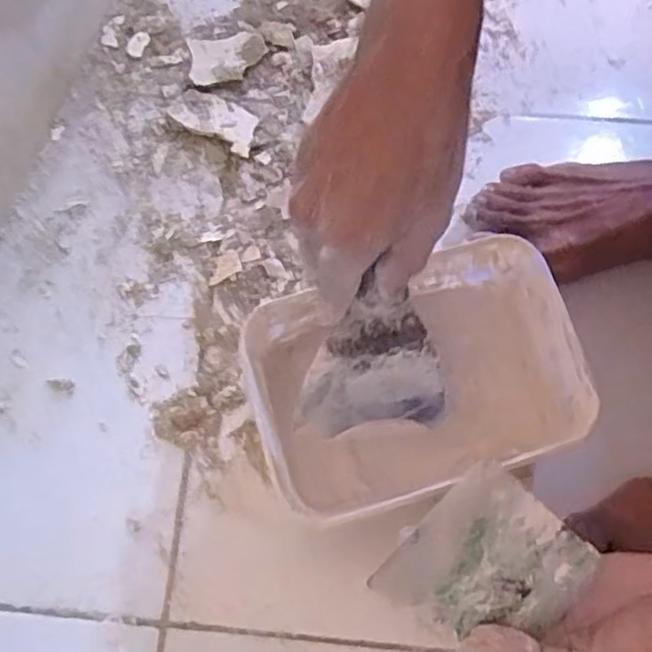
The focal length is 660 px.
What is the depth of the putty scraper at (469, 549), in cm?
30.8
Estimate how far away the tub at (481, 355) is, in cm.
42.5
